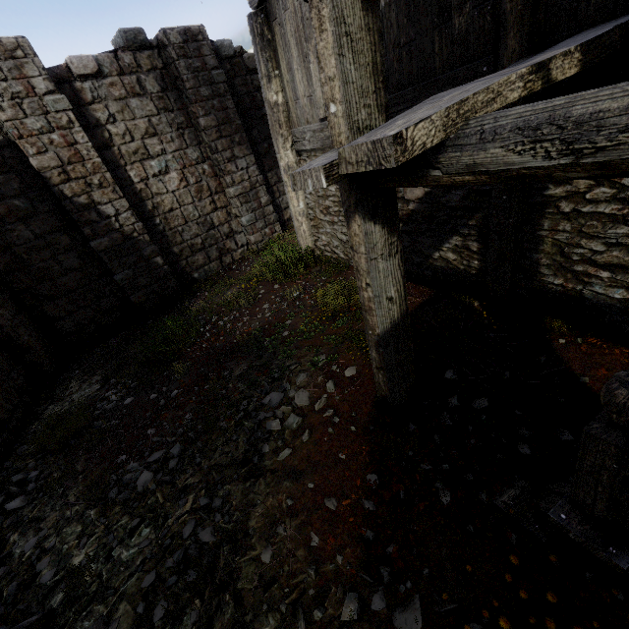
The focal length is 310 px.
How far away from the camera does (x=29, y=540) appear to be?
3.58 metres

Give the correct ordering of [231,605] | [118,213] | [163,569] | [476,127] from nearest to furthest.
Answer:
[476,127] < [231,605] < [163,569] < [118,213]

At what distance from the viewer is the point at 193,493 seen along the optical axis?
3.45 metres

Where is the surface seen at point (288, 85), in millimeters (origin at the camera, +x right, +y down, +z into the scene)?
(-512, -4493, 6184)

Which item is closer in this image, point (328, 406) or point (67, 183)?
point (328, 406)

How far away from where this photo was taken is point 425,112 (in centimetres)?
154

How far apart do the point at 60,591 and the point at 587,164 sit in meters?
4.95

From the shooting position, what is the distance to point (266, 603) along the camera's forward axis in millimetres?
2371

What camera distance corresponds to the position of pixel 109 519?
11.5ft

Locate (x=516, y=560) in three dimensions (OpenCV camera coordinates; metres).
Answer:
(1.30, 1.59, 2.03)

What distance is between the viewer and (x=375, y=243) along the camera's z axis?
248 centimetres

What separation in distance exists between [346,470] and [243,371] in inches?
103

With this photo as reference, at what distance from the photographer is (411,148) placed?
4.70 feet

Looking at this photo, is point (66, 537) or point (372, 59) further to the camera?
point (66, 537)

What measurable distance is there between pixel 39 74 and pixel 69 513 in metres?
8.59

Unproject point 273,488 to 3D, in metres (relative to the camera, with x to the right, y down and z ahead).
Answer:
(-0.41, 1.76, 3.17)

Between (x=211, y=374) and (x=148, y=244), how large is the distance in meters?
5.40

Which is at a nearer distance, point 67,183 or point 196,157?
point 67,183

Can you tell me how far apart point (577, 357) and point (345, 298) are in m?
3.48

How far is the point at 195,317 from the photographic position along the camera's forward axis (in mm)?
7684

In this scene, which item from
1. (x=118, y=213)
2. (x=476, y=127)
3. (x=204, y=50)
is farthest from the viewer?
(x=204, y=50)

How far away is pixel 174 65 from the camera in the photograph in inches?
333

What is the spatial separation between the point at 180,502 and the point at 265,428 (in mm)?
1165
